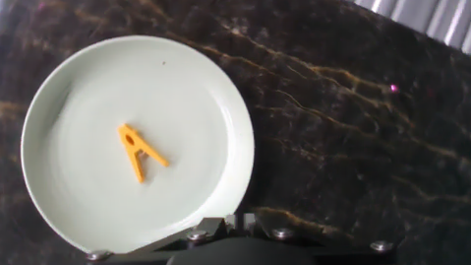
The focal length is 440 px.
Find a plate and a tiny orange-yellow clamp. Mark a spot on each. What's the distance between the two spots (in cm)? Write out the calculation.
Plate: pixel (140, 81), depth: about 40.8 cm
Tiny orange-yellow clamp: pixel (135, 145), depth: about 40.0 cm
Gap across the image: about 5.8 cm
Depth gap = 40.8 - 40.0 = 0.8 cm
Distance = sqrt(gap across the image^2 + depth gap^2) = sqrt(5.8^2 + 0.8^2) = 5.9 cm
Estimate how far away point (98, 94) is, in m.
0.40
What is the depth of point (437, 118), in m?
0.44
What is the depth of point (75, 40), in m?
0.41
